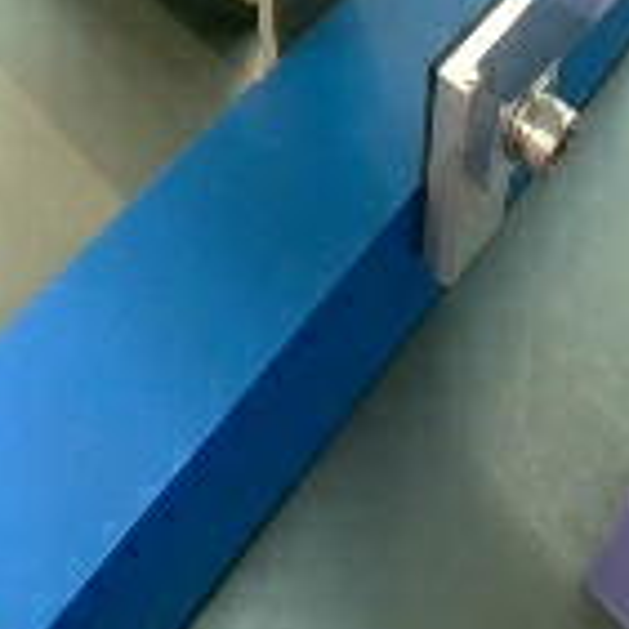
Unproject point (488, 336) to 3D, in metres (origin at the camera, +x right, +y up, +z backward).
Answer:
(0.040, -0.004, -0.159)

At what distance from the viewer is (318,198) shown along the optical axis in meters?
0.12

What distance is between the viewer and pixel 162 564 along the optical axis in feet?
0.37

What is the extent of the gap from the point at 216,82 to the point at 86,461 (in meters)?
0.11

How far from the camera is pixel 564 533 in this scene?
13.9 centimetres

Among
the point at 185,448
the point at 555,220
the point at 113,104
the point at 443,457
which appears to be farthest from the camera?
the point at 113,104

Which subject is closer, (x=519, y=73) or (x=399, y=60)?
(x=519, y=73)

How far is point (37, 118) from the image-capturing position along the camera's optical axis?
0.20 m

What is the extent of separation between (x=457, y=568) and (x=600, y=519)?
0.03 m

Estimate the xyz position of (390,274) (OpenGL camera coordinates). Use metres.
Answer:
(0.015, 0.006, -0.133)

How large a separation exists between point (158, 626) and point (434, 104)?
0.08 metres

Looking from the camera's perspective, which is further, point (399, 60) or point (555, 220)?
point (555, 220)

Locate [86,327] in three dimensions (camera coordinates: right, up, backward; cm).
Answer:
(-3.8, -0.2, -11.6)

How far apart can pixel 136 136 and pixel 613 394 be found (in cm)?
13.1

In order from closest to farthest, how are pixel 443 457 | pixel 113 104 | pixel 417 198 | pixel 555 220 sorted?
pixel 417 198
pixel 443 457
pixel 555 220
pixel 113 104

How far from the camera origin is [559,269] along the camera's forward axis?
0.541 feet

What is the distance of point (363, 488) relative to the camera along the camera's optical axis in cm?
14.6

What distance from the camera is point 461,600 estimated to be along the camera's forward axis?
13.5 centimetres

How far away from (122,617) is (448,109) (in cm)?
7.9

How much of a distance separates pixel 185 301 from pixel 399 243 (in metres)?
0.04

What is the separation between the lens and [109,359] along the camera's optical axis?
0.372 feet

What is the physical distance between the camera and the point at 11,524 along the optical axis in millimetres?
102

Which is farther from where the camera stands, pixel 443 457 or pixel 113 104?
pixel 113 104
